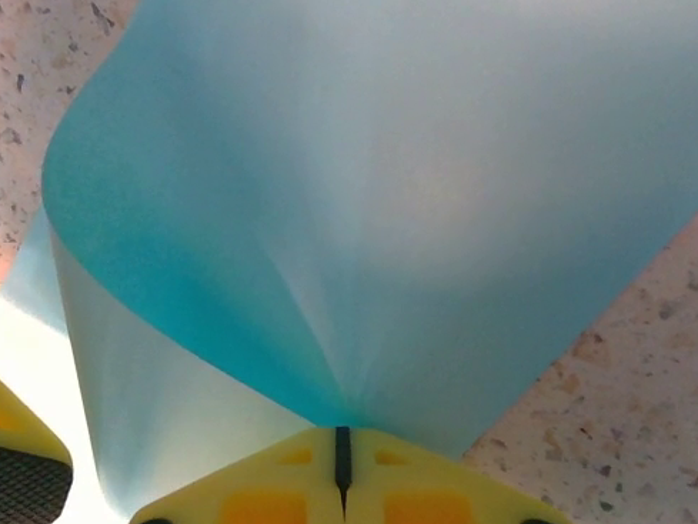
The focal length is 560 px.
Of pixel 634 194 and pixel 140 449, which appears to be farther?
pixel 140 449

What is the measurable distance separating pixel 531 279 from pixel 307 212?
1.49 inches

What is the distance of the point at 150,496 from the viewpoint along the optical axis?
0.12 metres

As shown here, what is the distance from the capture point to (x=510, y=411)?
8.9cm

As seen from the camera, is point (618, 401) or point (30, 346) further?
point (30, 346)

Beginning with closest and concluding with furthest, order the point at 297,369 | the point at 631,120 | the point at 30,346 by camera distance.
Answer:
the point at 631,120
the point at 297,369
the point at 30,346

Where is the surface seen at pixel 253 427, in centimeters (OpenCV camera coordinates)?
(-1.8, 3.1, 10.7)

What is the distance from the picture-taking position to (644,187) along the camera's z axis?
76mm

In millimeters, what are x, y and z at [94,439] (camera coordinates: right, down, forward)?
(-58, 40, 125)

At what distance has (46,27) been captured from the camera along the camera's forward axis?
10.9cm

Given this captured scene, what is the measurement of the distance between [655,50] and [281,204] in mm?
60

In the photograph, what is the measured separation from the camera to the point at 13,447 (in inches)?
3.33

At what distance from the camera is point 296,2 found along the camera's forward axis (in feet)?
0.29

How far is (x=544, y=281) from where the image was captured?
0.08 meters

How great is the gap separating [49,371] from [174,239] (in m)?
0.05

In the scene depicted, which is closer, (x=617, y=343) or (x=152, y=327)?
(x=617, y=343)

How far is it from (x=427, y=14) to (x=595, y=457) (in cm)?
7.1

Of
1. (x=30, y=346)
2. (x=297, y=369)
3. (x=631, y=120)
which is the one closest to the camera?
(x=631, y=120)

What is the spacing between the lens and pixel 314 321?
9.8 centimetres

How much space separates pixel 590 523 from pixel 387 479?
0.04 meters

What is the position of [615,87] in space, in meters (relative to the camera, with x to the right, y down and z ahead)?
(0.036, -0.024, 0.075)

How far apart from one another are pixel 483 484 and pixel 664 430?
0.03m

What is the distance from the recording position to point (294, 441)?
0.08 meters
